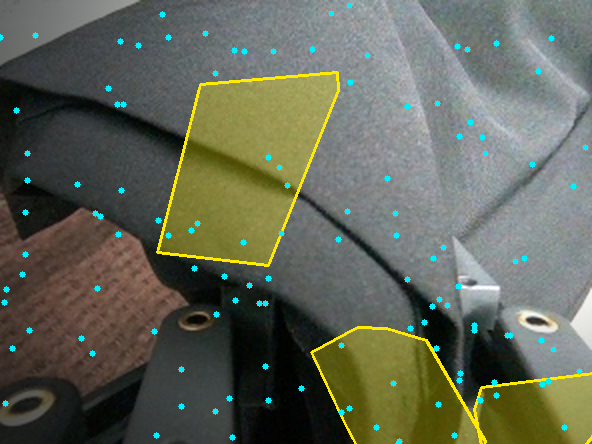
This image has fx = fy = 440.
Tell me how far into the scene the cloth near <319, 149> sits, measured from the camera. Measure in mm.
70
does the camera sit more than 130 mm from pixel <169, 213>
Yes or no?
No
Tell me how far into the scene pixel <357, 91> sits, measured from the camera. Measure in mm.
76
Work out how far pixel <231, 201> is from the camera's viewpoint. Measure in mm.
66
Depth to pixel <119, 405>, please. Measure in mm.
68
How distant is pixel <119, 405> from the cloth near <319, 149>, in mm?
51
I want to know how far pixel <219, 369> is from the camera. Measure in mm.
61
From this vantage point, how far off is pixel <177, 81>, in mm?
71
